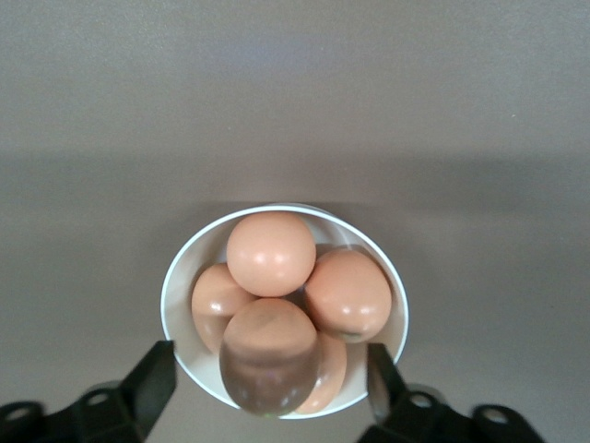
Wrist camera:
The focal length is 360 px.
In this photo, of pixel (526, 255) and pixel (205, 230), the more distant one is pixel (526, 255).
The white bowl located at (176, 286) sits 178mm from the camera.
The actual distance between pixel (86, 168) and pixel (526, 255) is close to 254mm.
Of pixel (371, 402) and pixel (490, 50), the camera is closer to pixel (371, 402).
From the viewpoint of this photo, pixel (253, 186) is 197mm away.
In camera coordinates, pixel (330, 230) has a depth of 185mm.
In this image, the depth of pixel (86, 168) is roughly 198mm.
